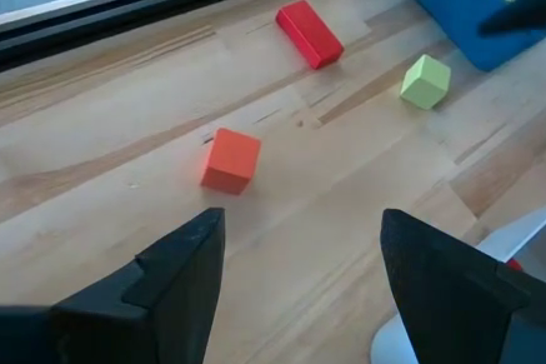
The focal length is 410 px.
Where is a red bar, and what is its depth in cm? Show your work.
Pixel: (305, 29)
Opposite edges: (287, 5), (331, 62)
Size in the image = sqrt((331 - 287)^2 + (62 - 5)^2) = 72 px
Physical size: about 6.4 cm
Depth = focal length * physical size / size in the image = 410 * 6.4 / 72 = 36.4 cm
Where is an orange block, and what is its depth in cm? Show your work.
Pixel: (234, 155)
Opposite edges: (222, 191), (240, 134)
Size in the image = sqrt((240 - 222)^2 + (191 - 134)^2) = 60 px
Physical size: about 4.1 cm
Depth = focal length * physical size / size in the image = 410 * 4.1 / 60 = 28.0 cm
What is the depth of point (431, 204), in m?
0.325
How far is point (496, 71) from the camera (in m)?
0.425
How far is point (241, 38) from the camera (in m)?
0.340
